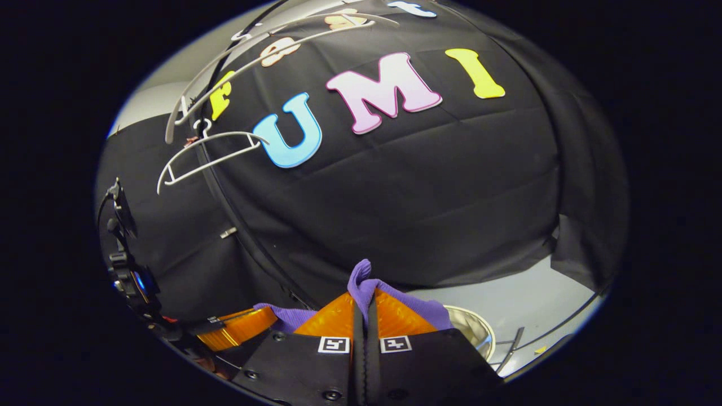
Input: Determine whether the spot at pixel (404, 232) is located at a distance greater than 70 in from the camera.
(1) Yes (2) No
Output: 2
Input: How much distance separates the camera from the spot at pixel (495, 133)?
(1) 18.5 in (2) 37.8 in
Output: 1
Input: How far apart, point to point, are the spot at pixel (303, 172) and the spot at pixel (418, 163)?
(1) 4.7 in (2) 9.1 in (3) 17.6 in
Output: 3
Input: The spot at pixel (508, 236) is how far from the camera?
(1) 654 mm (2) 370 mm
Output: 1
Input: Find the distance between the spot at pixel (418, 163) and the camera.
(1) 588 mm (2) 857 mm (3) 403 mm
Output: 1
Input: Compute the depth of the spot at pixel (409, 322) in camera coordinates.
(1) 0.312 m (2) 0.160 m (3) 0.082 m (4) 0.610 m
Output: 3
